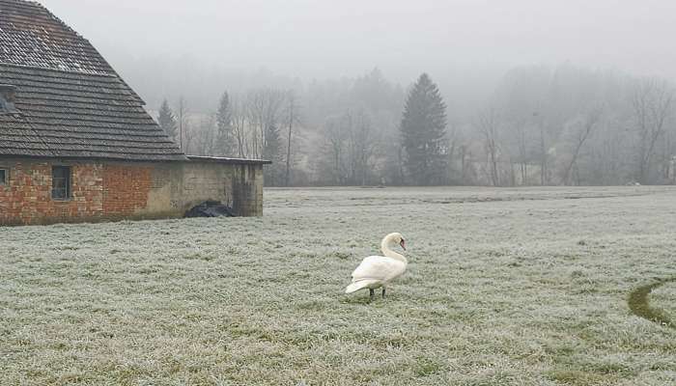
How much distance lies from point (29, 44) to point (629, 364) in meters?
21.9

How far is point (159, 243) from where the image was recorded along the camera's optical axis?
47.7 ft

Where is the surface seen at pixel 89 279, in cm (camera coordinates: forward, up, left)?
(1028, -139, 399)

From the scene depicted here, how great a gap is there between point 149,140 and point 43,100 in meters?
3.41

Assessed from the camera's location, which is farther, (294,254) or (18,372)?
(294,254)

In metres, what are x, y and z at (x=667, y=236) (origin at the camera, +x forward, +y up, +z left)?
(16.72, -1.15, -8.60)

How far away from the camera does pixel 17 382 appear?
5551 millimetres

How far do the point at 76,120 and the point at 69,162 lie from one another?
1.73 m

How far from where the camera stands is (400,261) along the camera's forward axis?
8859mm

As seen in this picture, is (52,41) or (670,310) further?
(52,41)

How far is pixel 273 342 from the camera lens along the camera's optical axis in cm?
679

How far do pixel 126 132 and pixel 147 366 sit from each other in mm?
16444

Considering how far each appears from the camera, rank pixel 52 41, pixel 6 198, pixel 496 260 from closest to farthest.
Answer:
1. pixel 496 260
2. pixel 6 198
3. pixel 52 41

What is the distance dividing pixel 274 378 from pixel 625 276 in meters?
7.36

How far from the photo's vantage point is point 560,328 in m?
7.41

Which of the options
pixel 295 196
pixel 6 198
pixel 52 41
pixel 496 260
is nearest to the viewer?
pixel 496 260

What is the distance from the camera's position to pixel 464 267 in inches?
463

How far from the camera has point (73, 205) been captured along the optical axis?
63.9ft

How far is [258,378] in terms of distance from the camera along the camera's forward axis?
5.66 m

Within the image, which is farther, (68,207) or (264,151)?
(264,151)

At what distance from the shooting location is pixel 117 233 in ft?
54.7

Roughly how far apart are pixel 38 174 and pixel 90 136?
206 cm

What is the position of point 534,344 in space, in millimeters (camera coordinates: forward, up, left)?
(6602, -1566, -2024)
